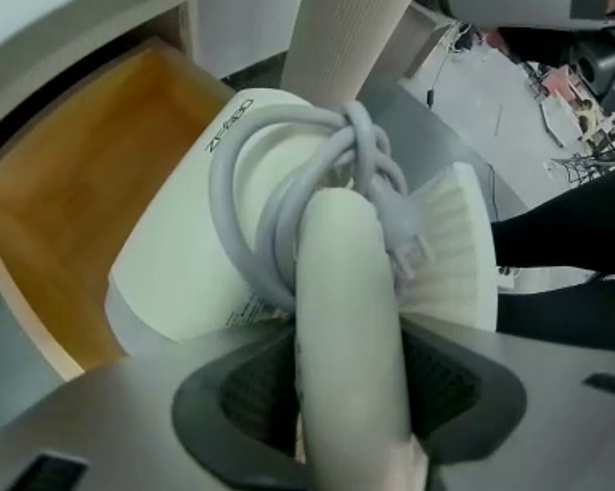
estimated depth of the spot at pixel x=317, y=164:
9.0 cm.
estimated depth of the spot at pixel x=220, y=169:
8.2 cm.
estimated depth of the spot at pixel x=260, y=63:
91.6 cm.
